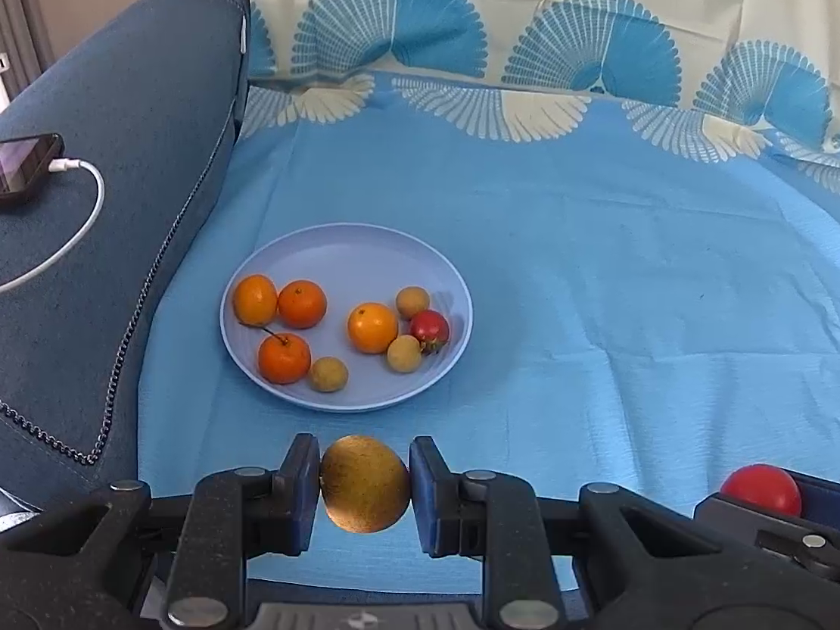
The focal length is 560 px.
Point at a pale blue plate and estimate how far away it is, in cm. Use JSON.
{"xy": [359, 262], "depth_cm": 49.7}
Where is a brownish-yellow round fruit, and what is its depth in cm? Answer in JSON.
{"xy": [364, 477], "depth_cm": 13.0}
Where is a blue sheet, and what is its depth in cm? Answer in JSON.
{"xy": [679, 320], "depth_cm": 46.3}
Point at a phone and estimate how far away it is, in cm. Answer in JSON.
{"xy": [2, 173], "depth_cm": 32.1}
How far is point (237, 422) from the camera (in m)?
0.39
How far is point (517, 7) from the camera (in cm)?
65.1
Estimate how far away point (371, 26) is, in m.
0.67
